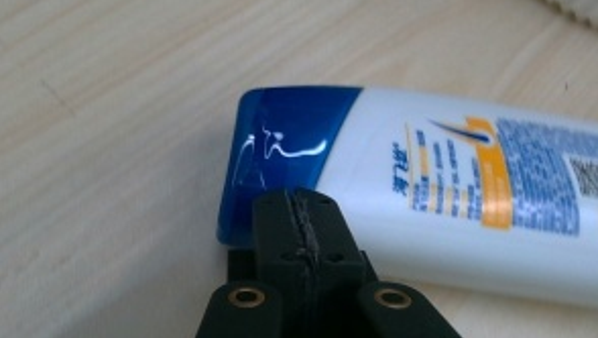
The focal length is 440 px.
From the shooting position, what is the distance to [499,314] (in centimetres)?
14.3

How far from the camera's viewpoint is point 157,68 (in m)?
0.157

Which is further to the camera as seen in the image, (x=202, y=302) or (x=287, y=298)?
(x=202, y=302)

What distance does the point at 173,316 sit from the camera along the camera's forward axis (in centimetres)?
12.1

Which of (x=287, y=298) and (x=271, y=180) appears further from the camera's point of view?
(x=271, y=180)

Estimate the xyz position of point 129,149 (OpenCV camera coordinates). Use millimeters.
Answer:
(-56, -6, 140)

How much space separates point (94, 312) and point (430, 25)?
0.548 ft

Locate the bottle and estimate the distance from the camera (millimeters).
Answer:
[515, 204], 120 millimeters

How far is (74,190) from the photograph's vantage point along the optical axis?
13.1cm

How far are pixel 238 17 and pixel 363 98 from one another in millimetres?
74

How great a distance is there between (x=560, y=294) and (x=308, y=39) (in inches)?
4.72

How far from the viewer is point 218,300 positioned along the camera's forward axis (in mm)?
69

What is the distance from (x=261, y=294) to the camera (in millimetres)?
71

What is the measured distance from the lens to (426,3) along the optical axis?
19.8 centimetres

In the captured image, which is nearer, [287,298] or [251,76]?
[287,298]

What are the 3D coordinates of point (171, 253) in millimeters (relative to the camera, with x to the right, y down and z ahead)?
(-38, 25, 129)

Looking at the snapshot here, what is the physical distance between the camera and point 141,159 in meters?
0.140

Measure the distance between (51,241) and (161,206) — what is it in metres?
0.034
